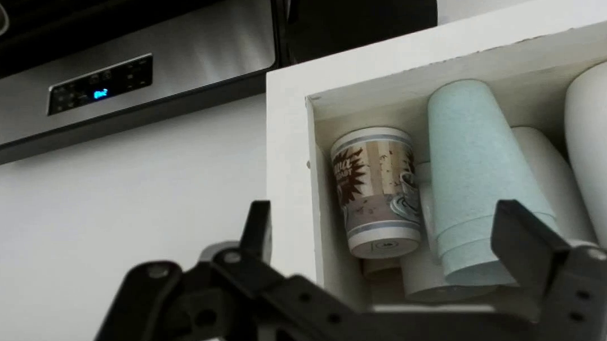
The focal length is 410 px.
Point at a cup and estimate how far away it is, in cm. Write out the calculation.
Location: (371, 153)
Edge pixels: (368, 127), (385, 258)
Span in pixels = sqrt((385 - 368)^2 + (258 - 127)^2) = 132 px
Physical span ≈ 13.7 cm
Depth = focal length * physical span / span in pixels = 410 * 13.7 / 132 = 42.6 cm
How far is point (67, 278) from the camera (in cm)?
83.0
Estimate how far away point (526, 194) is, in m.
0.293
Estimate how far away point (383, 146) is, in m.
0.408
